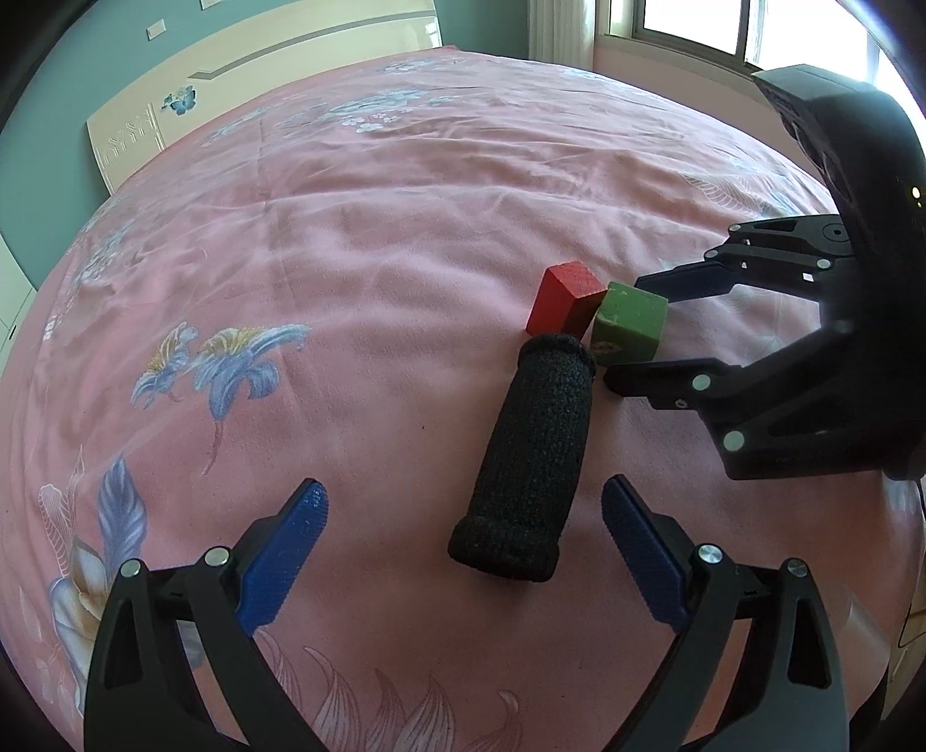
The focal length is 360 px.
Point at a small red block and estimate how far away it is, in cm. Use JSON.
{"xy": [570, 293], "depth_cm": 13.2}
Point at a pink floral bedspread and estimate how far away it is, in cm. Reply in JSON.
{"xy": [307, 293], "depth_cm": 17.8}
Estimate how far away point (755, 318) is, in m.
0.155
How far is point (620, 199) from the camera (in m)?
0.228
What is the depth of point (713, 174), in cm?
24.2
